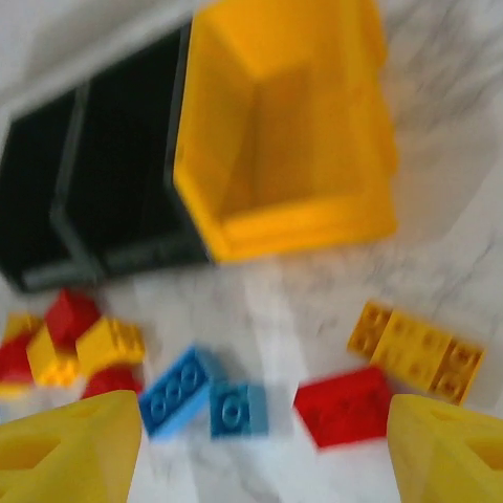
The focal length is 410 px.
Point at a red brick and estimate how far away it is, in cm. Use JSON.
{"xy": [344, 403], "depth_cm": 21.0}
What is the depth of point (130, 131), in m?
0.387
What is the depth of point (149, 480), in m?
0.291
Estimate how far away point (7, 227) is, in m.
0.395
